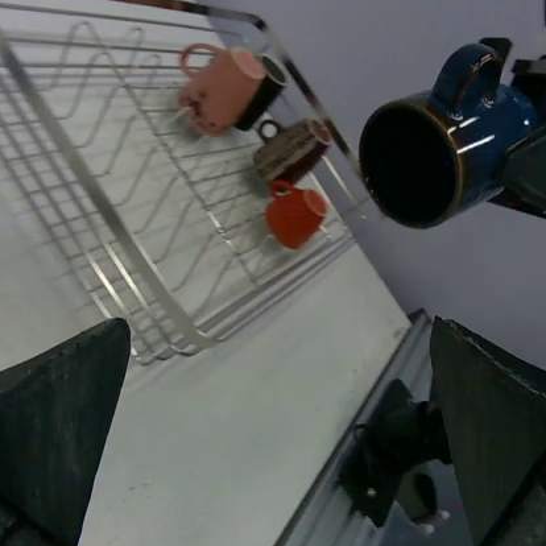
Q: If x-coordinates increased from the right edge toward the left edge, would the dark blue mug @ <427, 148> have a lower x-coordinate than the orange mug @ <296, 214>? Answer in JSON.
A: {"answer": "yes"}
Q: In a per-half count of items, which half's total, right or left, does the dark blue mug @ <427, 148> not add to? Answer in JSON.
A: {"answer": "left"}
